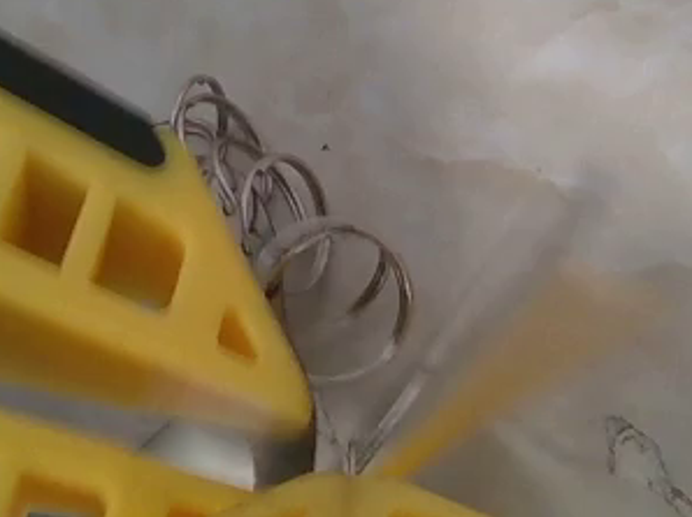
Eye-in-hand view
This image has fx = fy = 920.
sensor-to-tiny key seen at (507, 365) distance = 5.4 inches.
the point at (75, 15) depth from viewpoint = 7.9 inches.
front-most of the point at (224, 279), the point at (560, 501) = The point at (224, 279).
